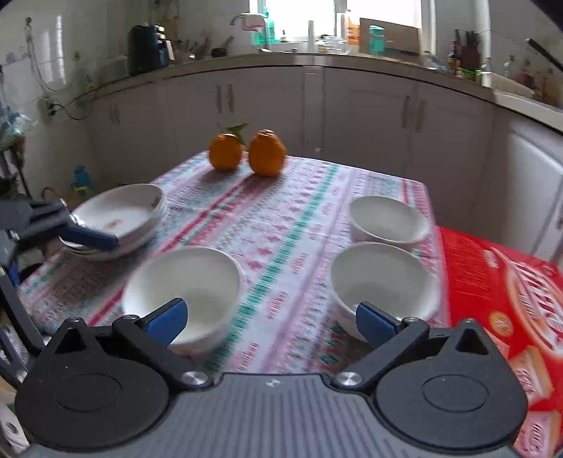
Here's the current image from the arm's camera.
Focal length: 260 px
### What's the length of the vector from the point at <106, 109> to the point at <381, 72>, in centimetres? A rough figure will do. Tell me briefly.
Straight-line distance, the point at <106, 109> to the point at <381, 72>: 161 cm.

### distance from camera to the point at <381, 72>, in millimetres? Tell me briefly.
The point at <381, 72> appears at a camera distance of 796 mm.

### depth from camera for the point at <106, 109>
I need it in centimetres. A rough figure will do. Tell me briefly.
From the viewpoint of this photo, the point at <106, 109> is 130 cm away.

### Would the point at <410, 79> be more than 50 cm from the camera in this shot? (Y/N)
Y

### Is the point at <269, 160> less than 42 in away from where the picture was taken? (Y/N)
Y

